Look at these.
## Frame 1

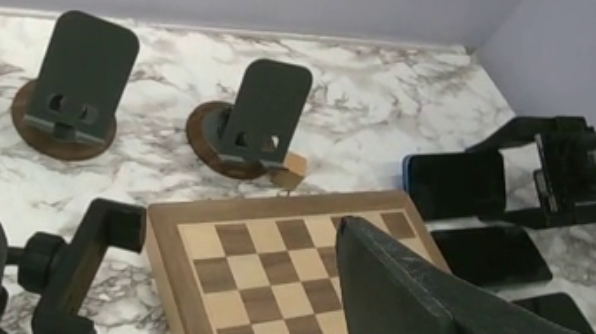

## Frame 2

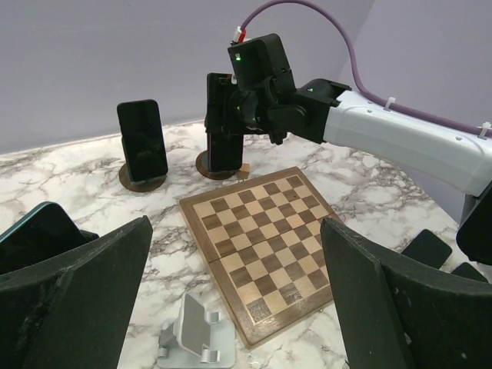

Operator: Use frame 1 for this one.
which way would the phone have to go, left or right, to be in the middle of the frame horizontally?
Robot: left
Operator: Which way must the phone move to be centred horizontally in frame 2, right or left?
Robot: right
